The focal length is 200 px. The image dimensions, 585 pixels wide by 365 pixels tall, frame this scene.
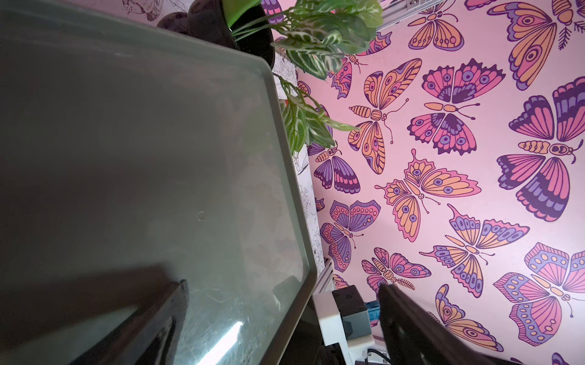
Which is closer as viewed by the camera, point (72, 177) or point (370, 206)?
point (72, 177)

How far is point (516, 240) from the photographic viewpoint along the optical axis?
1.712ft

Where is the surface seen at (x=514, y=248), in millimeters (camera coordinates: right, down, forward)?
(594, 169, 526)

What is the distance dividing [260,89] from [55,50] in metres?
0.116

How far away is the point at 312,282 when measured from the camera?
0.645 ft

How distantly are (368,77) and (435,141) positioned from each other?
26.2 cm

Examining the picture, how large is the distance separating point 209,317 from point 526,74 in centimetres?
75.6

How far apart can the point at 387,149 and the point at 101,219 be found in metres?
0.695

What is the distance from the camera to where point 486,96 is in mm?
508

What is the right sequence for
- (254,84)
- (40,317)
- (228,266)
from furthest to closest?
(254,84)
(228,266)
(40,317)

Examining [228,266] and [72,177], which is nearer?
[72,177]

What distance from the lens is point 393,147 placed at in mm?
630

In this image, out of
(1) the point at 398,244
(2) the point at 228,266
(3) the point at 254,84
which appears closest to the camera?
(2) the point at 228,266

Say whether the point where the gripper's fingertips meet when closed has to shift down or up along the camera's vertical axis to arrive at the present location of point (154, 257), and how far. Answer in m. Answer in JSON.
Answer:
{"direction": "up", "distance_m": 0.019}

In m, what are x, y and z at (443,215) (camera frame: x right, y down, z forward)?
(0.463, 0.099, 0.592)

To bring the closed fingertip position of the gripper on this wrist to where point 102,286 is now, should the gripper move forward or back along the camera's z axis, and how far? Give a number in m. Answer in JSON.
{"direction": "back", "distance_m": 0.023}

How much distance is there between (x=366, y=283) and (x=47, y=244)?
84.3 centimetres

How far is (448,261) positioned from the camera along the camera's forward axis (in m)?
0.602

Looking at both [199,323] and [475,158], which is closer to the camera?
[199,323]

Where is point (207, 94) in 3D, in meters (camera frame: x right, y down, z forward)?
(-0.044, -0.046, 0.119)

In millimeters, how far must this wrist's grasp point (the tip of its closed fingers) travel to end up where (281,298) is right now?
79

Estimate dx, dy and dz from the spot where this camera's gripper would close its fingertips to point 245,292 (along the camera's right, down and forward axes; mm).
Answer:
(-24, 18, 36)

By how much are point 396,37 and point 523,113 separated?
0.351 meters

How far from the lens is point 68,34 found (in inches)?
2.83

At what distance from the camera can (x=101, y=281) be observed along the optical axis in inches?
2.83

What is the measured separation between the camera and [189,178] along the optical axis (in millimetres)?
104

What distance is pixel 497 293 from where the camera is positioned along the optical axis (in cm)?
55.7
